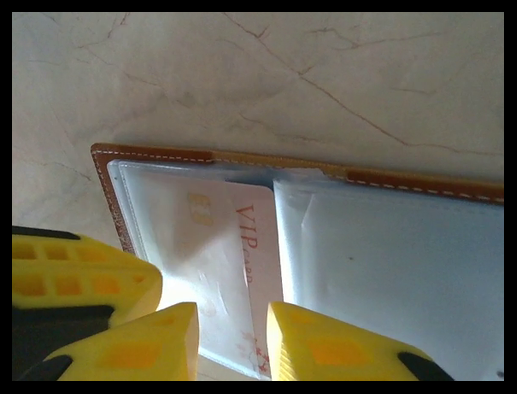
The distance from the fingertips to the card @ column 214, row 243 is 36mm.
